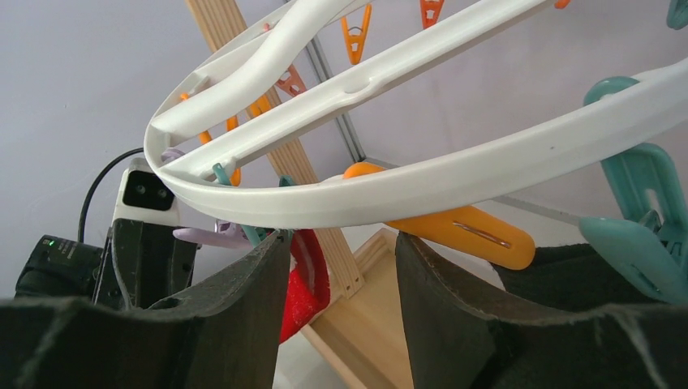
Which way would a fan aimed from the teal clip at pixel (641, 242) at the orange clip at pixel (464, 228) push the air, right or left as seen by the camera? left
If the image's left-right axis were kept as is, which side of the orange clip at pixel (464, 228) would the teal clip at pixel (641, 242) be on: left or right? right
